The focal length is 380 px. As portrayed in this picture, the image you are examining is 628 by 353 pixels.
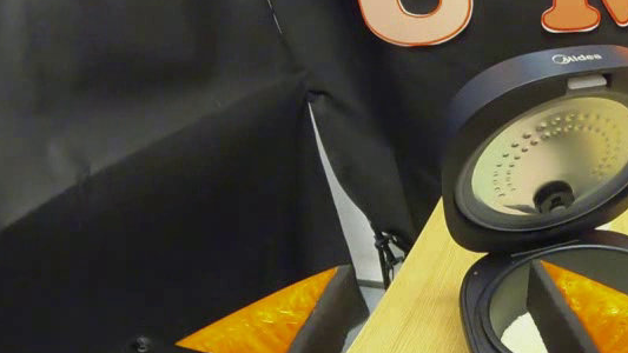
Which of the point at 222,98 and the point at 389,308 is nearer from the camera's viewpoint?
the point at 389,308

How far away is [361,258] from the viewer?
145.9cm

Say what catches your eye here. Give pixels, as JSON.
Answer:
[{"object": "open cooker", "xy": [494, 330]}]

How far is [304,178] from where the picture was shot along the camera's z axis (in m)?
1.15

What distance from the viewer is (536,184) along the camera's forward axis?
313 mm

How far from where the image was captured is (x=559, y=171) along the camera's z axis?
0.30 metres

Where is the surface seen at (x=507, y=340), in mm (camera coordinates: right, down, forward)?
(202, 230, 362)

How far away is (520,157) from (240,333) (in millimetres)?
277

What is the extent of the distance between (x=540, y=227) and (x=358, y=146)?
84.0 cm

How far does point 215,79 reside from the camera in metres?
0.83

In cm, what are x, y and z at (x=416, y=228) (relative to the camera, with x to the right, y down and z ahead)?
(35.4, 21.8, 129.7)

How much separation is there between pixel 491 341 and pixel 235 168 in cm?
72.6

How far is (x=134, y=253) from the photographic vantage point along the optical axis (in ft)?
2.21

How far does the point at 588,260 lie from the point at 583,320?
33.4 cm

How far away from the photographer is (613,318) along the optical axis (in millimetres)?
80

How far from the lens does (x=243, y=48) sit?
90.6cm

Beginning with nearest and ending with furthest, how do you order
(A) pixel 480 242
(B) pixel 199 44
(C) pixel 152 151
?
(A) pixel 480 242 < (C) pixel 152 151 < (B) pixel 199 44

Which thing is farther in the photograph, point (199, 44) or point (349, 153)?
point (349, 153)
